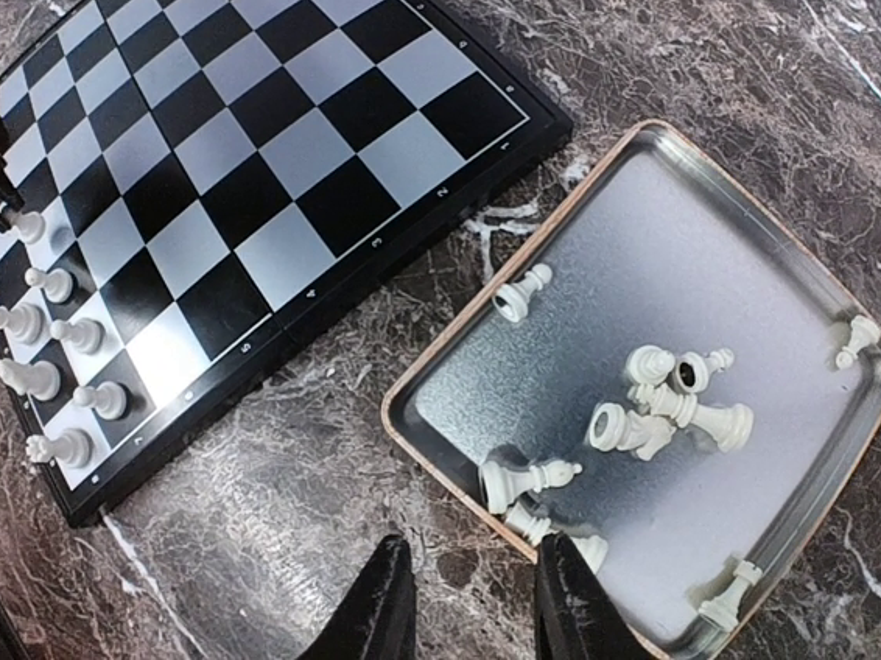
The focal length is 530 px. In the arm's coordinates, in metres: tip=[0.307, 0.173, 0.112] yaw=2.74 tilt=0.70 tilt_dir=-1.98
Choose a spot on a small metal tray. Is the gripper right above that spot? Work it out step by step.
Small metal tray: pixel (665, 256)
Spot straight below the gripper: (474, 495)
Gap right in the image ≈ 0.079 m
Gap up in the image ≈ 0.092 m
Image right, in the arm's axes = (cos(yaw), sin(yaw)) = (cos(2.74), sin(2.74)) = (-0.920, 0.391)
Image up, in the arm's axes = (-sin(yaw), cos(yaw)) = (-0.391, -0.920)
Move = gap right × image right + gap up × image up = 0.079 × (-0.920, 0.391) + 0.092 × (-0.391, -0.920) = (-0.109, -0.054) m
Goal = tip + move = (0.307, 0.173) + (-0.109, -0.054) = (0.198, 0.119) m
Length of the move = √((-0.109)² + (-0.054)²) = 0.122 m
Lined up (within 0.02 m)? 0.122 ≥ 0.02, so no
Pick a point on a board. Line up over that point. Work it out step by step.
Board: pixel (254, 122)
Spot straight below the gripper: (474, 495)
Gap right in the image ≈ -0.096 m
Gap up in the image ≈ 0.149 m
Image right, in the arm's axes = (cos(yaw), sin(yaw)) = (cos(2.74), sin(2.74)) = (-0.920, 0.391)
Image up, in the arm's axes = (-sin(yaw), cos(yaw)) = (-0.391, -0.920)
Move = gap right × image right + gap up × image up = -0.096 × (-0.920, 0.391) + 0.149 × (-0.391, -0.920) = (0.030, -0.175) m
Goal = tip + move = (0.307, 0.173) + (0.030, -0.175) = (0.337, -0.002) m
Length of the move = √(0.030² + (-0.175)²) = 0.178 m
Lined up before the move (within 0.02 m)? 0.178 ≥ 0.02, so no
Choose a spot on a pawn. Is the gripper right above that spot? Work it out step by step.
Pawn: pixel (56, 282)
Spot straight below the gripper: (474, 495)
Gap right in the image ≈ -0.188 m
Gap up in the image ≈ 0.077 m
Image right, in the arm's axes = (cos(yaw), sin(yaw)) = (cos(2.74), sin(2.74)) = (-0.920, 0.391)
Image up, in the arm's axes = (-sin(yaw), cos(yaw)) = (-0.391, -0.920)
Move = gap right × image right + gap up × image up = -0.188 × (-0.920, 0.391) + 0.077 × (-0.391, -0.920) = (0.143, -0.144) m
Goal = tip + move = (0.307, 0.173) + (0.143, -0.144) = (0.450, 0.029) m
Length of the move = √(0.143² + (-0.144)²) = 0.203 m
Lined up (within 0.02 m)? 0.203 ≥ 0.02, so no
